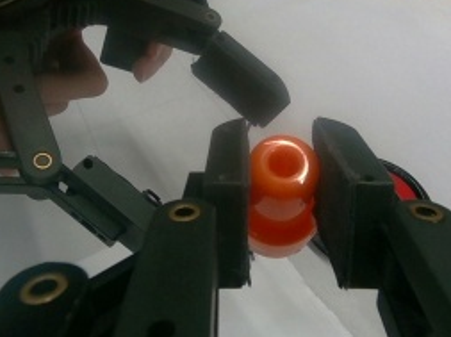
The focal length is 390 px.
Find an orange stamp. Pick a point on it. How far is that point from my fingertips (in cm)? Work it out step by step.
Where the fingertips would meet: at (277, 152), depth ≈ 11.2 cm
Orange stamp: at (280, 191), depth ≈ 9.2 cm
Forward = object depth - fingertip depth = 9.2 - 11.2 = -2.0 cm
Right of the fingertips ≈ -0.1 cm
Down from the fingertips ≈ 0.8 cm
Distance = sqrt(forward^2 + right^2 + down^2) = sqrt((-2.0)^2 + (-0.1)^2 + 0.8^2) = 2.2 cm
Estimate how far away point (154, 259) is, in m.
0.057
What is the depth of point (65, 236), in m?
0.216
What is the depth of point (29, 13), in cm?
12.0
